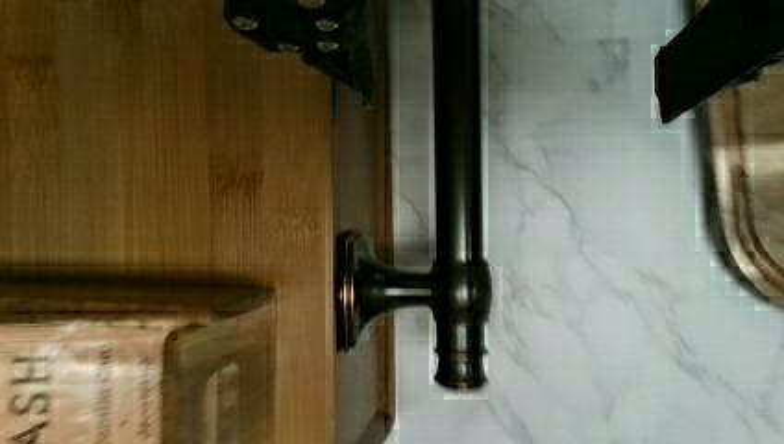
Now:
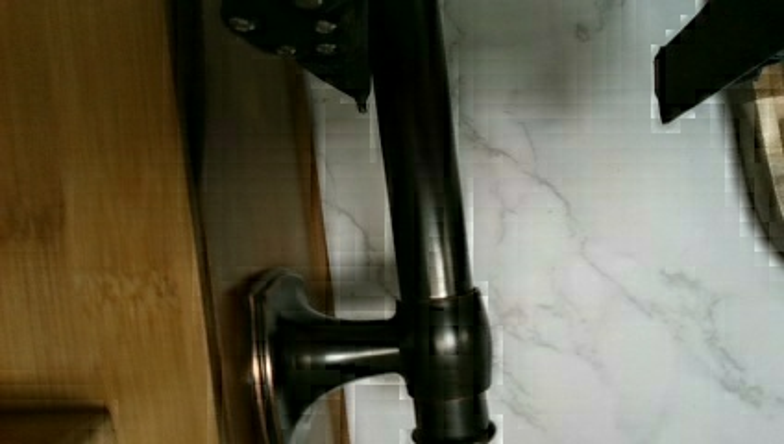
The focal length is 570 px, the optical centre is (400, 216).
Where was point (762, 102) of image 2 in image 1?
[717, 150]
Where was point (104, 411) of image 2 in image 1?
[273, 289]
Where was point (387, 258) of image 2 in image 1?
[434, 238]
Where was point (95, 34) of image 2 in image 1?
[291, 80]
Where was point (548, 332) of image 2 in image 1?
[547, 305]
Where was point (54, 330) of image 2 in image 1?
[249, 241]
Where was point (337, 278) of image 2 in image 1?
[397, 245]
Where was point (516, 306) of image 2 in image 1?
[526, 283]
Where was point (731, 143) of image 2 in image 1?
[700, 180]
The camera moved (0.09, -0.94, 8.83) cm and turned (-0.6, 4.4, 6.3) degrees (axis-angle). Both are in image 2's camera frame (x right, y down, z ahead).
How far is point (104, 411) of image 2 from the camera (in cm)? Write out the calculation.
Match in image 1: (273, 289)
Lens distortion: small
With the camera's turn undone = (273, 289) rotated by (0.6, -4.4, -6.3) degrees = (235, 301)
Disparity in x = 235 - 104 = 131 px
Pixels from centre = 235 - 400 = -165 px
Depth = (focal length · move right - pixels from centre · move ahead) / disparity = (570 · 0.09 - (-165) · 8.83) / 131 = (51.3 - (-1456.95)) / 131 = 1508.25 / 131 = 11.5 cm
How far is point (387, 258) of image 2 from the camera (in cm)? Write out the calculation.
Match in image 1: (434, 238)
Lens distortion: small
With the camera's turn undone = (434, 238) rotated by (0.6, -4.4, -6.3) degrees = (392, 231)
Disparity in y = 231 - 258 = -27 px
Pixels from centre = 231 - 216 = 15 px
Depth = (focal length · move down - pixels from centre · move ahead) / disparity = (570 · (-0.94) - 15 · 8.83) / (-27) = (-535.8 - 132.45) / (-27) = -668.25 / (-27) = 24.8 cm
